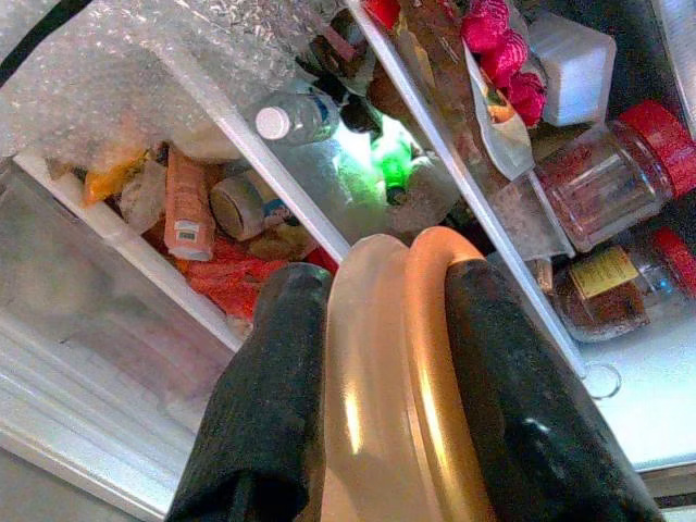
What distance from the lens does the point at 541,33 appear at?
412mm

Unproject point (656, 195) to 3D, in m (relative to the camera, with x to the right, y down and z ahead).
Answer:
(0.261, -0.052, 0.375)

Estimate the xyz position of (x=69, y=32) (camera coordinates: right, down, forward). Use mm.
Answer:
(-159, -125, 244)

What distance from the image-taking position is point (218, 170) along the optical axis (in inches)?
23.48

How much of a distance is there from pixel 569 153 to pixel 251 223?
0.38 m

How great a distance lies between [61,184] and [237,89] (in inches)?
10.05

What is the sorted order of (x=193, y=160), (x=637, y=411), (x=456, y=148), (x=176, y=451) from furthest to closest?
(x=176, y=451) > (x=193, y=160) > (x=637, y=411) > (x=456, y=148)

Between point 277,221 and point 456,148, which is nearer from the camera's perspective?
point 456,148

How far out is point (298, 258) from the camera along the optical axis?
0.63m

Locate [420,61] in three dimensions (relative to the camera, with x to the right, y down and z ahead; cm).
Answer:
(4.7, -13.5, 30.5)

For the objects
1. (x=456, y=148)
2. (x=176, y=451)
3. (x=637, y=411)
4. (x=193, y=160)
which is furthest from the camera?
(x=176, y=451)

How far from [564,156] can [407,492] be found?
40.1cm

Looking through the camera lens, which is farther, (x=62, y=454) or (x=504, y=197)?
(x=62, y=454)

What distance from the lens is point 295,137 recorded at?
452 millimetres

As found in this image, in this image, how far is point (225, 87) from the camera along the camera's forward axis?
0.32 metres

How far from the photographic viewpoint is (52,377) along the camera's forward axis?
62.5 centimetres

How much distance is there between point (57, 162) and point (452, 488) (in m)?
0.47

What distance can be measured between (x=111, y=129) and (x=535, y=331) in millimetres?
407

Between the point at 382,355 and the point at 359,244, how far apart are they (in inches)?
1.49

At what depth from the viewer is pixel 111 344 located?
0.63m

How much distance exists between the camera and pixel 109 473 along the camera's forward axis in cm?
64.0

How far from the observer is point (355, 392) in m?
0.07

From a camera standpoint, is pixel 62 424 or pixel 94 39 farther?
pixel 62 424
